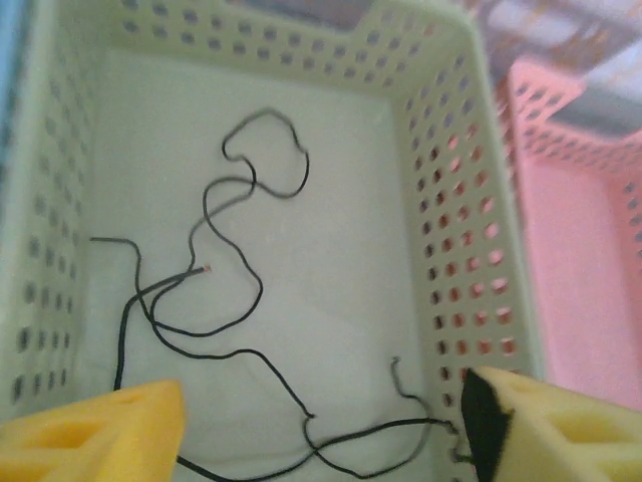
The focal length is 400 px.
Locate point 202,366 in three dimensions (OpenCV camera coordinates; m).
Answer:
(-0.058, 0.063, 0.201)

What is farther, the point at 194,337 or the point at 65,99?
the point at 194,337

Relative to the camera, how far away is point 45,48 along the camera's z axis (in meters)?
0.133

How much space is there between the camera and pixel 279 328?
220 millimetres

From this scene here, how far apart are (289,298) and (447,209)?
0.360 feet

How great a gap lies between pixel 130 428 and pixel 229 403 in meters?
0.141

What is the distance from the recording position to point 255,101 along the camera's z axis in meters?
0.248

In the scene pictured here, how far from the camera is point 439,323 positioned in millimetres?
243

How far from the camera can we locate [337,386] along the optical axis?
22.5 centimetres

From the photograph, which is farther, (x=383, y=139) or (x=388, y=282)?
(x=383, y=139)

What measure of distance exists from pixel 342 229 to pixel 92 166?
0.470 feet

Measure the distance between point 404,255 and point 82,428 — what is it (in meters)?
0.219

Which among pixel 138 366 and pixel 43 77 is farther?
pixel 138 366

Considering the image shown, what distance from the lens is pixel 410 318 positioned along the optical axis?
0.830ft

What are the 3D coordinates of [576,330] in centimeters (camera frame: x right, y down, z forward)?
(20.4, 7.0, 30.7)

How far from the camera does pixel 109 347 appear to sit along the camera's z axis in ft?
0.613

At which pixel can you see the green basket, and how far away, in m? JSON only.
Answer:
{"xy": [431, 201], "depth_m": 0.253}

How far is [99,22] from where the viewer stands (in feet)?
0.639
